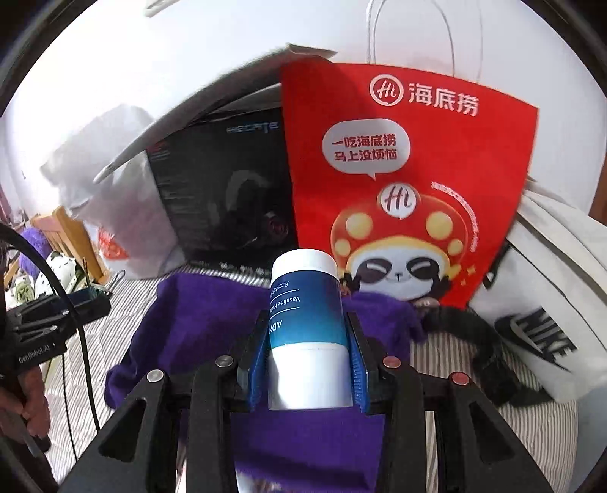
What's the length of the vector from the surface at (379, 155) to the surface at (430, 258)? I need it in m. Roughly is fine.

Close to 0.12 metres.

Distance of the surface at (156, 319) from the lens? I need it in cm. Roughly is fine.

Approximately 27 centimetres.

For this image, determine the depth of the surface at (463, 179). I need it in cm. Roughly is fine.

16 centimetres.

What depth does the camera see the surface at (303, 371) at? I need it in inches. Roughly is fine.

Depth: 3 inches.

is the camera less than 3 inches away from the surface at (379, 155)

nope

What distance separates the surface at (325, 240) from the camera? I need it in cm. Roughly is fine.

It's 25 centimetres away.

